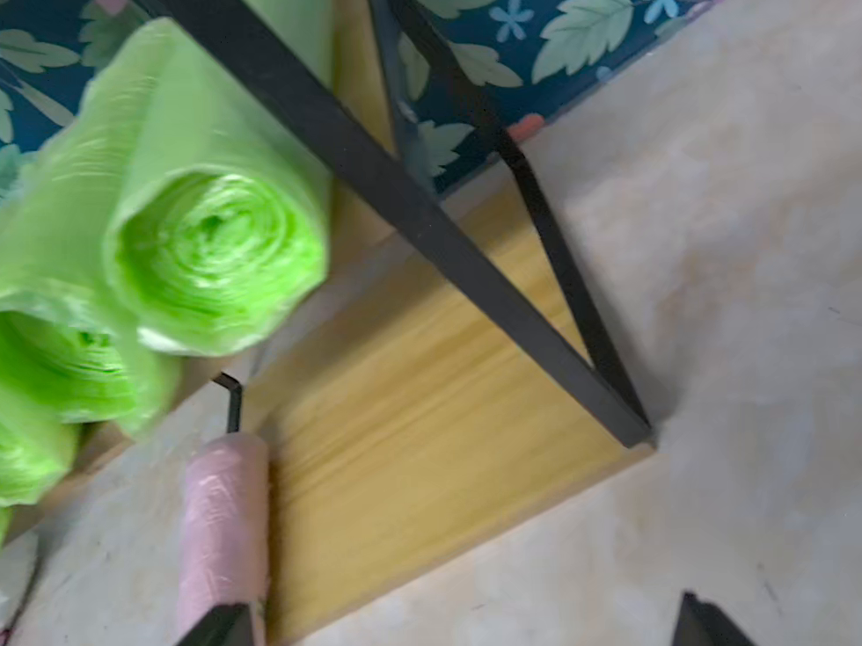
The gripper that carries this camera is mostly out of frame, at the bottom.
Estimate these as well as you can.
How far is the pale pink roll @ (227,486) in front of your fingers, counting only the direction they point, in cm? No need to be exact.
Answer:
21 centimetres.
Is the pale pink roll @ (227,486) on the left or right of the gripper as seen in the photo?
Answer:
Should be left.
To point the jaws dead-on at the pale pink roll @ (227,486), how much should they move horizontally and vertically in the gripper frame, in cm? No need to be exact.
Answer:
Go 13 centimetres left and 16 centimetres down.
